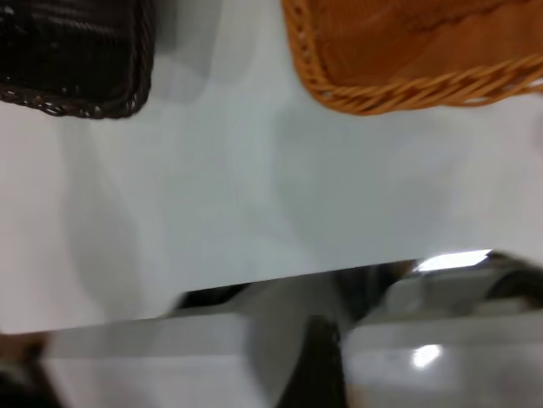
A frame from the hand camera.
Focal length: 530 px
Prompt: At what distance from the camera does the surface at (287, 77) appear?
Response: It's about 0.406 m away.

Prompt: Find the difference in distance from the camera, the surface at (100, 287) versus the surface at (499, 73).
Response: Something like 0.386 m.

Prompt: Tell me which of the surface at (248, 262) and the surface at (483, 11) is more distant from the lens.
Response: the surface at (248, 262)

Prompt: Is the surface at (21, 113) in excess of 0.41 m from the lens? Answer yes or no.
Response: yes

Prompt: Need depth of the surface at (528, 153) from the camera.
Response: About 0.332 m from the camera.

